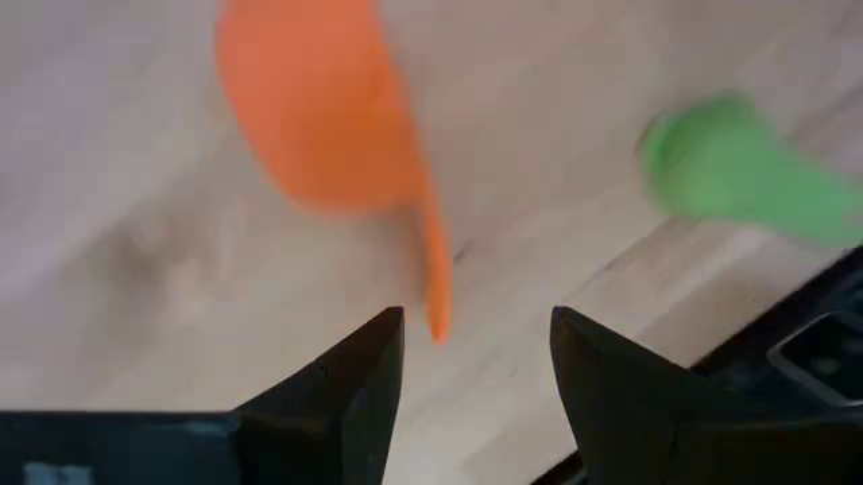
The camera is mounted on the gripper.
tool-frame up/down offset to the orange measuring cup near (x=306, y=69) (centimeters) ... up 6.2
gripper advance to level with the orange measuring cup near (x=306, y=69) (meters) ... 0.072
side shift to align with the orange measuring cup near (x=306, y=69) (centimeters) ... left 5.7
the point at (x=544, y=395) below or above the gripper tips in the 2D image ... below
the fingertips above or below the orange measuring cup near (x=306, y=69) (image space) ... below
